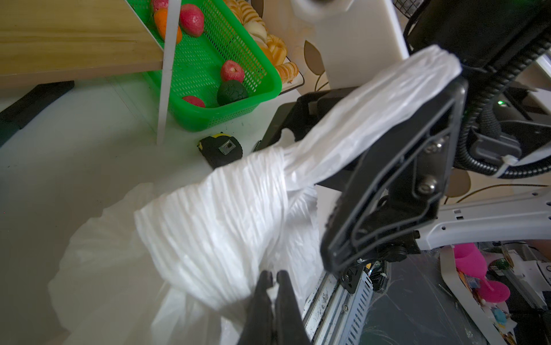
Operator: Point [337, 11] is how far from the camera, in inches? Answer in JSON.
Robot: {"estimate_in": 3.8}
Operator: Estimate the real-world distance between point [411, 313] and point [252, 313]. Measure in inches. Answer in JSON.
Robot: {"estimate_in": 22.9}
Operator: At what distance from the camera does point [411, 313] appear, in inches? Answer in JSON.
Robot: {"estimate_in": 18.0}
Operator: Point [454, 290] or point [436, 124], which one's closer? Answer in JSON.
Robot: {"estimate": "point [436, 124]"}
Operator: Farther one, point [252, 313] or point [468, 288]? Answer in JSON.
Robot: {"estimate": "point [468, 288]"}
